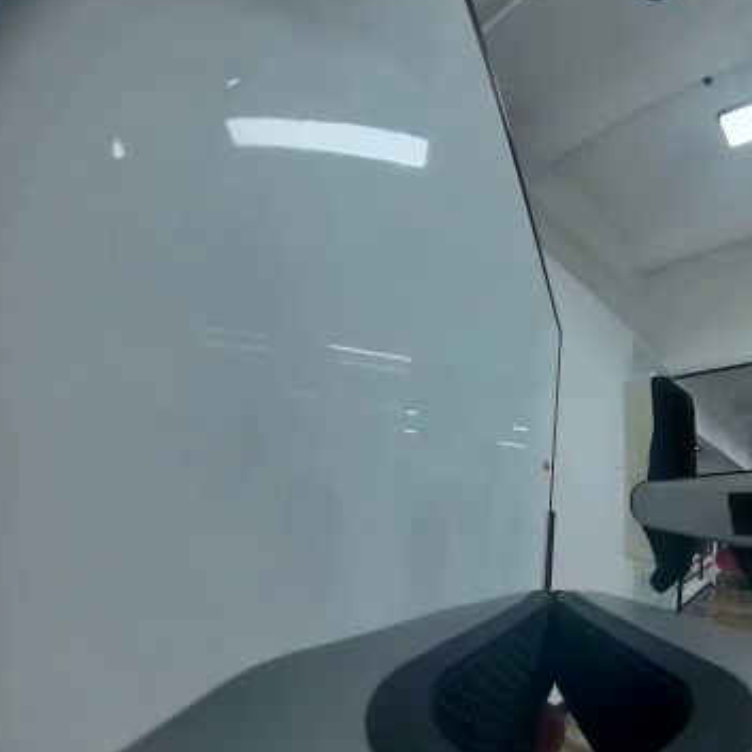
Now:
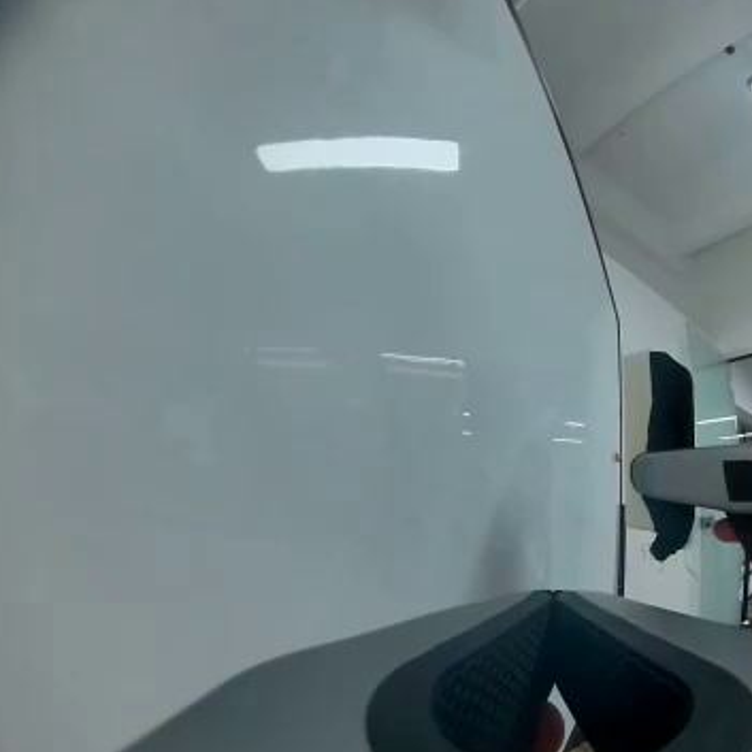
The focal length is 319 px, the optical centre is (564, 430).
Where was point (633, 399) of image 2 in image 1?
moved
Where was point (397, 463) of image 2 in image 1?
[297, 467]
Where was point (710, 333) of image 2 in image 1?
[658, 351]
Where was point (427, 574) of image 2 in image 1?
[321, 560]
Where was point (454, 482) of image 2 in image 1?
[351, 485]
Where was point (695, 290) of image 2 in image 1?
[647, 309]
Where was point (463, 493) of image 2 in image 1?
[359, 494]
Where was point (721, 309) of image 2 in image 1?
[670, 329]
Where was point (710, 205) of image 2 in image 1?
[669, 228]
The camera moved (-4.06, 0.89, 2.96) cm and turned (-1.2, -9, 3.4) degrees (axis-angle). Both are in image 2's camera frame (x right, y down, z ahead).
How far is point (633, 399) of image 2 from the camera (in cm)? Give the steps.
In image 1: it moved, so can't triangulate
Estimated depth ≈ 19.0 cm
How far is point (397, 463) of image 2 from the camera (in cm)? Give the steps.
In image 1: (297, 467)
Lens distortion: too large to triangulate
Estimated depth ≈ 12.1 cm
